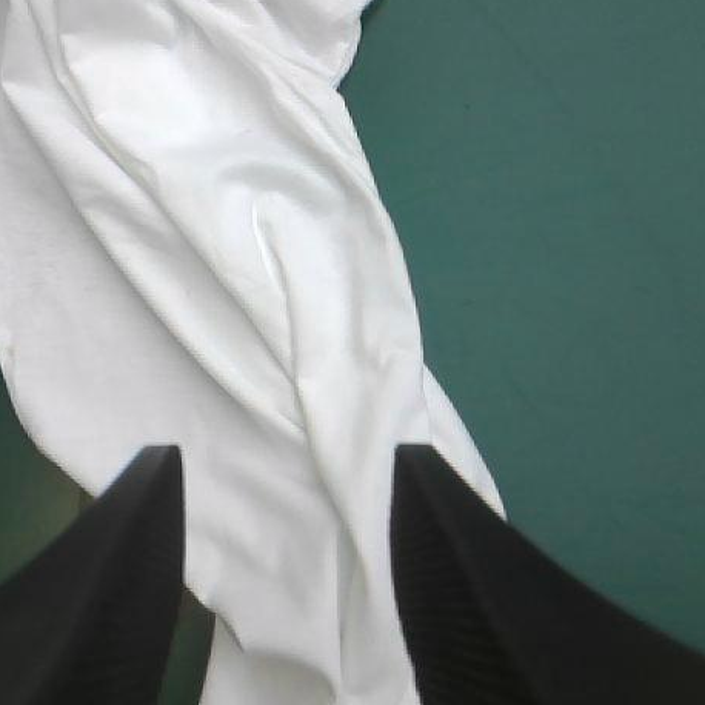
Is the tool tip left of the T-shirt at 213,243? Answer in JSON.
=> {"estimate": false}
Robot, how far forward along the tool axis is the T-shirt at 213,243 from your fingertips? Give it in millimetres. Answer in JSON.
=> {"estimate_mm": 222}
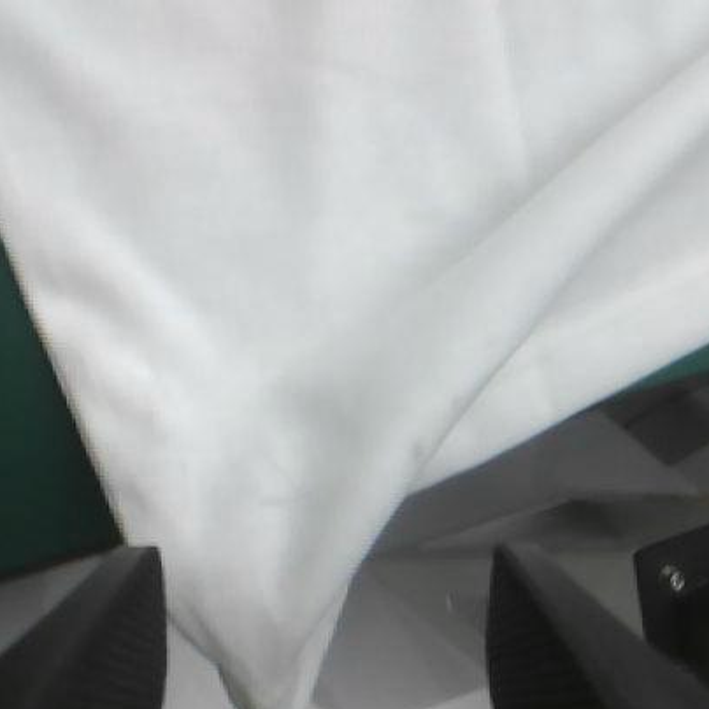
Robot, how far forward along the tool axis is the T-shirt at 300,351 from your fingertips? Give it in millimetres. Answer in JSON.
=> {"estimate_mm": 96}
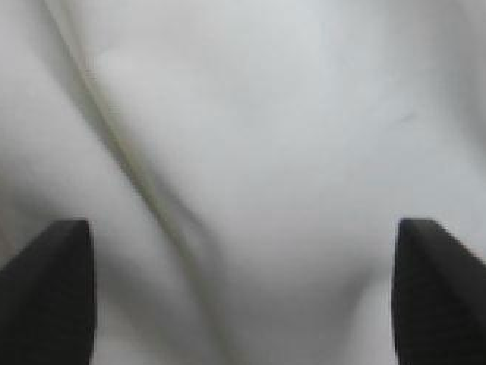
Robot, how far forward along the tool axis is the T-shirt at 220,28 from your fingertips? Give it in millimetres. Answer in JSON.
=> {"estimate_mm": 37}
